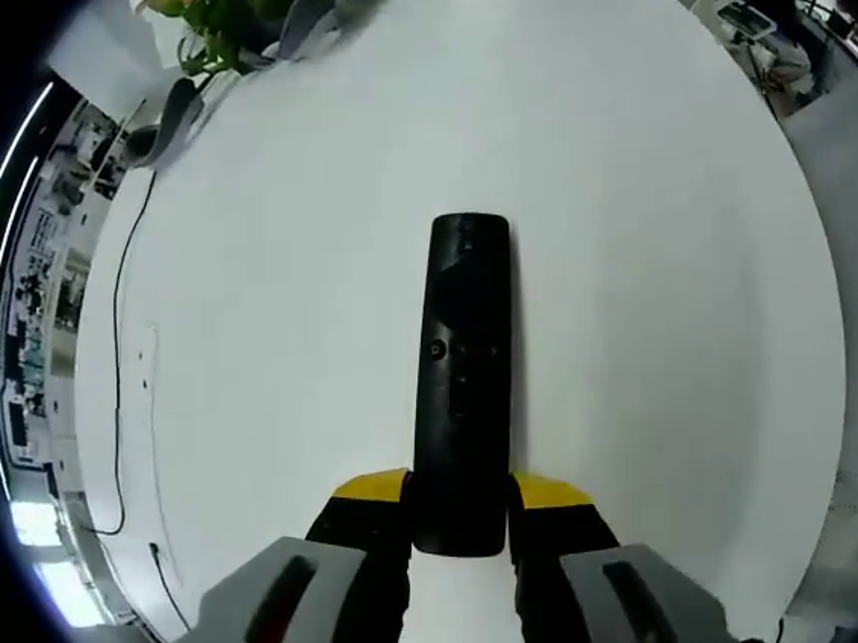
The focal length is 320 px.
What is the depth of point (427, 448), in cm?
11.1
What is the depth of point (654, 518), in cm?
11.2
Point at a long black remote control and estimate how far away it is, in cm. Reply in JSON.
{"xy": [459, 477], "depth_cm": 10.5}
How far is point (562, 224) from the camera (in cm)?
15.2
